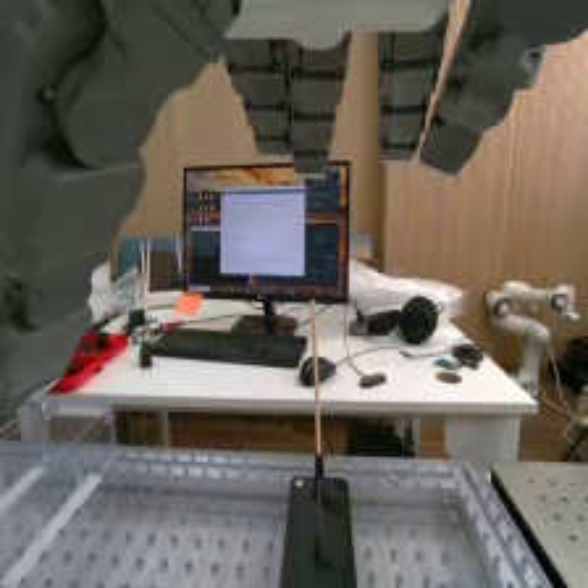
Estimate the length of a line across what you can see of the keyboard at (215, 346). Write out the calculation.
True size ≈ 41.3 cm
Edge pixels: (156, 342), (303, 353)
Apparent size = √((303 - 156)² + (353 - 342)²) = 147 px
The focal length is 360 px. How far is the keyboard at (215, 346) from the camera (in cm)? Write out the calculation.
Depth = focal length · true size / apparent size = 360 · 41.3 / 147 = 101.1 cm
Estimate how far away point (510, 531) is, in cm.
36.9
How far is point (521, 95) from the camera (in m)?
2.404
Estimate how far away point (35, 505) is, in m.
0.389
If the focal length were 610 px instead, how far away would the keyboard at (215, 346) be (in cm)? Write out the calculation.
Depth = focal length · true size / apparent size = 610 · 41.3 / 147 = 171.4 cm
